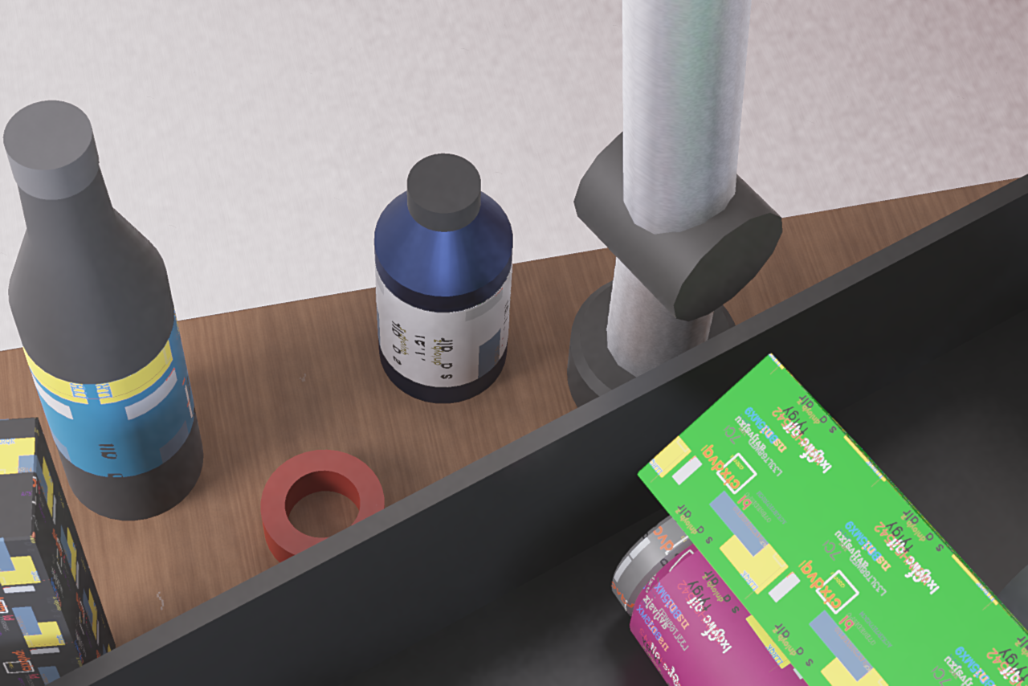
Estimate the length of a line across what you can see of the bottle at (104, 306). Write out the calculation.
Actual size ~ 5.8 cm
Edge pixels: (19, 334), (170, 285)
Size in the image = sqrt((170 - 19)**2 + (334 - 285)**2) = 159 px
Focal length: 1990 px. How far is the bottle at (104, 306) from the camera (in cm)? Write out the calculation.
Depth = focal length * actual size / size in the image = 1990 * 5.8 / 159 = 72.6 cm
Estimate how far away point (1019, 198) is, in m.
0.817
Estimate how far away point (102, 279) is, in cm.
72.5
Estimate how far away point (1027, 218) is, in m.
0.839
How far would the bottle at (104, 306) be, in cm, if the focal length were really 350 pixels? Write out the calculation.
Depth = focal length * actual size / size in the image = 350 * 5.8 / 159 = 12.8 cm
